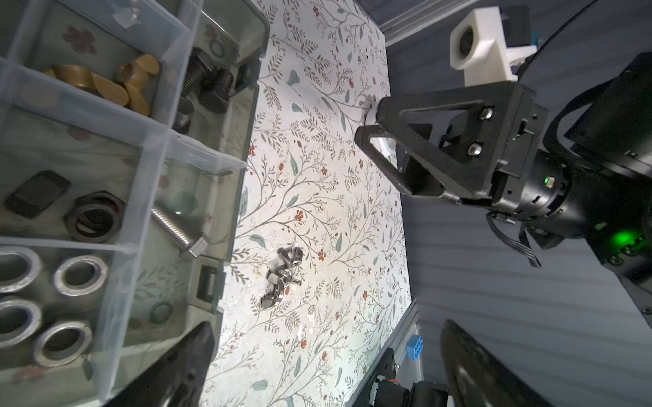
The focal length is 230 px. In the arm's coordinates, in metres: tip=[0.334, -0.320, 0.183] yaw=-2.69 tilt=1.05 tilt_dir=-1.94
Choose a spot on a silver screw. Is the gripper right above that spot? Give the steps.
Silver screw: pixel (176, 229)
Spot straight below the gripper: (168, 289)
Error right in the image ≈ -0.005 m (measured in the arm's xy plane; from this camera angle, the point appears right of the landing spot)
Error up in the image ≈ 0.046 m
Image right, in the arm's axes = (cos(yaw), sin(yaw)) = (cos(-2.69), sin(-2.69)) = (-0.900, -0.436)
Image up, in the arm's axes = (-sin(yaw), cos(yaw)) = (0.436, -0.900)
Move = error right × image right + error up × image up = -0.005 × (-0.900, -0.436) + 0.046 × (0.436, -0.900) = (0.025, -0.039) m
New position = tip + move = (0.334, -0.320) + (0.025, -0.039) = (0.359, -0.359) m
Length of the move = √(0.025² + (-0.039)²) = 0.046 m
Lined up (within 0.02 m)? 0.046 ≥ 0.02, so no
